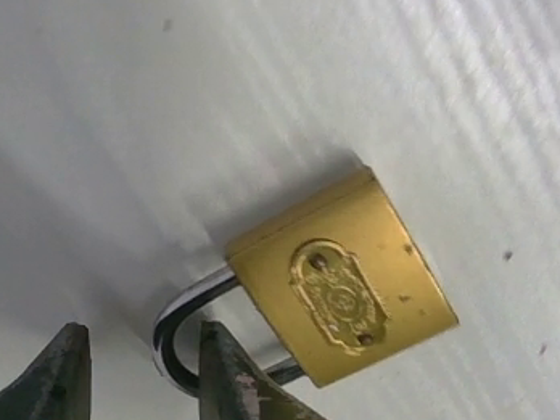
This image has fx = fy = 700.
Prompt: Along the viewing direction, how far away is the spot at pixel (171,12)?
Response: 12.2 centimeters

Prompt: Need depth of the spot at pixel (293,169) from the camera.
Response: 13.5 centimeters

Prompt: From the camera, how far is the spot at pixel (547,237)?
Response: 14.5 centimeters

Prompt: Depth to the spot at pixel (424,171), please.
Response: 13.7 centimeters

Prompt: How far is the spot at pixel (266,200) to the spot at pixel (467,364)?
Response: 5.8 centimeters

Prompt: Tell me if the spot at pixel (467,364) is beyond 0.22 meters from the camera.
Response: No

